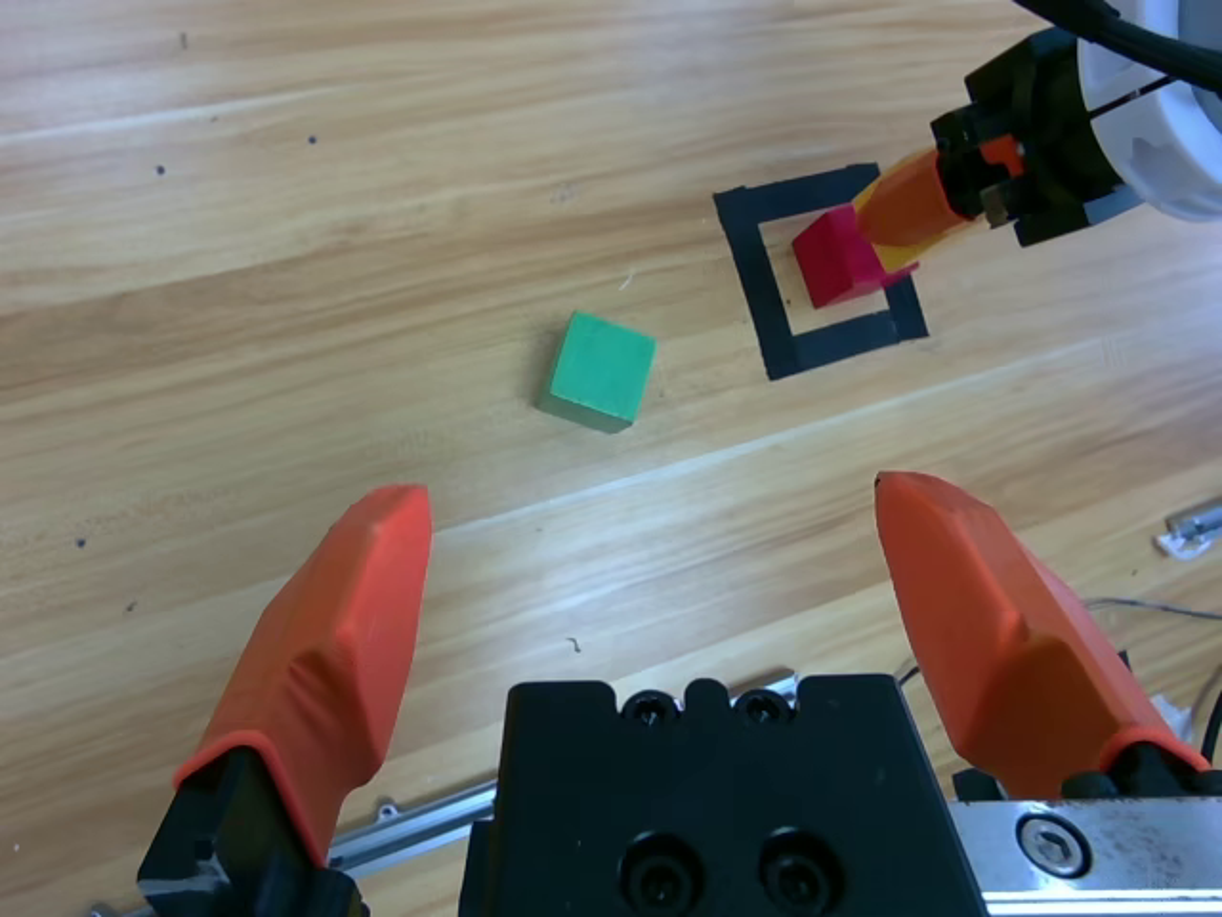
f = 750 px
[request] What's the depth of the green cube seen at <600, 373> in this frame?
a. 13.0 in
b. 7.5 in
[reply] a
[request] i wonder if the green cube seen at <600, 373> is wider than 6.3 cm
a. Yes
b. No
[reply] b
